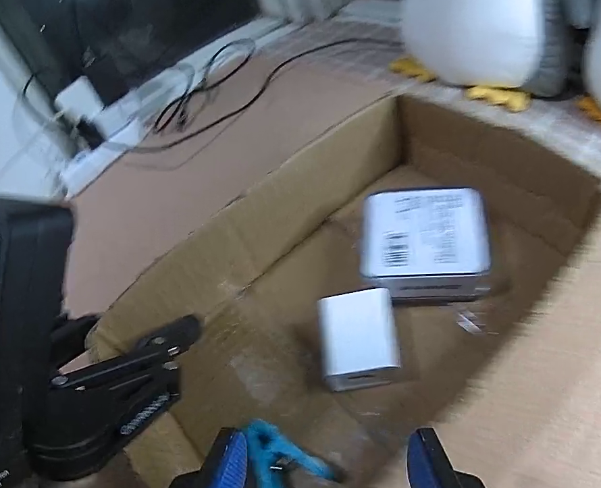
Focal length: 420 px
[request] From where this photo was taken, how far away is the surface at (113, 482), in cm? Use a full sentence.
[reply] The camera is separated from the surface at (113, 482) by 21.6 cm.
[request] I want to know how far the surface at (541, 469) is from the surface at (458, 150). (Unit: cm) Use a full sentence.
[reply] The estimated distance from the surface at (458, 150) to the surface at (541, 469) is 20.6 cm.
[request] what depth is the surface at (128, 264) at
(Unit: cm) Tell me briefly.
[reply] The surface at (128, 264) is at a depth of 34.8 cm.
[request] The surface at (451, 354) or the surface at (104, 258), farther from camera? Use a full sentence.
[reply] Seen from the camera, of the surface at (451, 354) and the surface at (104, 258) the further one is the surface at (104, 258).
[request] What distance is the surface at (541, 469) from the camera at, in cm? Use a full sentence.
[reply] The surface at (541, 469) appears at a camera distance of 15.6 cm.
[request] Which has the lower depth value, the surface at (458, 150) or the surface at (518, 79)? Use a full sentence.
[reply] The nearer to the camera, of the surface at (458, 150) and the surface at (518, 79), is the surface at (458, 150).
